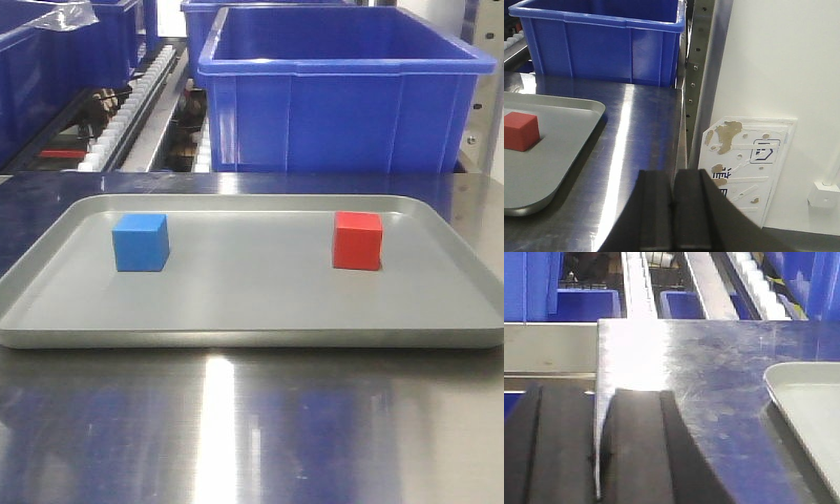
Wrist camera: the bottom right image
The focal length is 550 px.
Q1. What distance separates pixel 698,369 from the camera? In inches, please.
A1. The camera is 18.8 in from pixel 698,369.

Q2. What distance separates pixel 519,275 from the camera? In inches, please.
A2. The camera is 21.6 in from pixel 519,275.

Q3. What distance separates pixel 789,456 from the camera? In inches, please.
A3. The camera is 15.3 in from pixel 789,456.

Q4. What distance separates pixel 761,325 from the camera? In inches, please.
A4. The camera is 22.6 in from pixel 761,325.

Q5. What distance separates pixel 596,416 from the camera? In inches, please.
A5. The camera is 17.0 in from pixel 596,416.

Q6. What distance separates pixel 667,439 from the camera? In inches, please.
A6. The camera is 4.0 in from pixel 667,439.

